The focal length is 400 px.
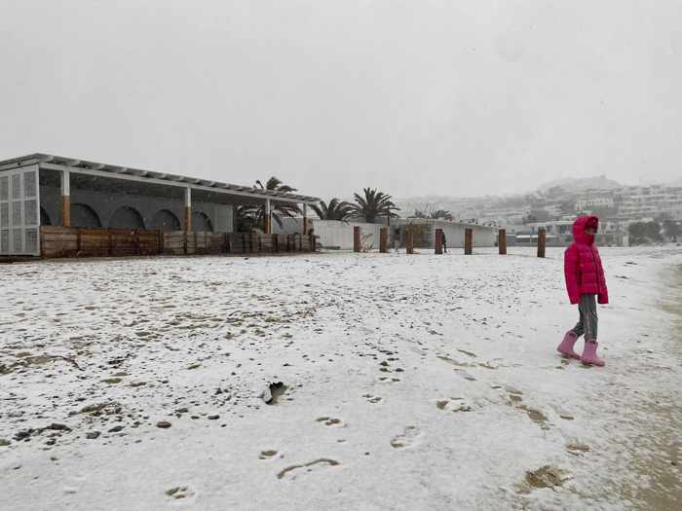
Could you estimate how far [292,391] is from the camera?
256 cm

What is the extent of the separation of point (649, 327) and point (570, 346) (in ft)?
6.84

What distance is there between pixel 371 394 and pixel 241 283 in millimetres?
4726

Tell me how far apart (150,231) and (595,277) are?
1486 cm

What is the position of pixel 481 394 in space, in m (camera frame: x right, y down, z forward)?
(0.92, 0.91, 2.61)

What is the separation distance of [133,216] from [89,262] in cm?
933

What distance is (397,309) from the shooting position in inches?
202

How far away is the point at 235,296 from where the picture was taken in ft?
18.5

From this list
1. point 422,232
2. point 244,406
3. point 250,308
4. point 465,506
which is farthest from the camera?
point 422,232

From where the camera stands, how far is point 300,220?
31234 millimetres

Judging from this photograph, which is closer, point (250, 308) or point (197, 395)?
point (197, 395)

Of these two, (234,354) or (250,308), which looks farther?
(250,308)

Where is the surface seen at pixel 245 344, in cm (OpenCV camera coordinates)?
(-83, 77, 345)

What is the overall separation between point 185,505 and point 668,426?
2519 mm

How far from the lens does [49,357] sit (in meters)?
2.94

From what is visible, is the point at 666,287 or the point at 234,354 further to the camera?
the point at 666,287

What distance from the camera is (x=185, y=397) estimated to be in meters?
2.38

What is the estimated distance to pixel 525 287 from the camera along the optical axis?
298 inches

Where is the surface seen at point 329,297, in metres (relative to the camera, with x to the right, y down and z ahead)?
(-0.16, 0.61, 5.79)

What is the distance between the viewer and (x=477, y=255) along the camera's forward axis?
699 inches

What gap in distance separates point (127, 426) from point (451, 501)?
1593mm

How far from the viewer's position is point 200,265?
978cm

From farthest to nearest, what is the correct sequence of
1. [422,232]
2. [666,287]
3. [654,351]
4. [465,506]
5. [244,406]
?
[422,232], [666,287], [654,351], [244,406], [465,506]
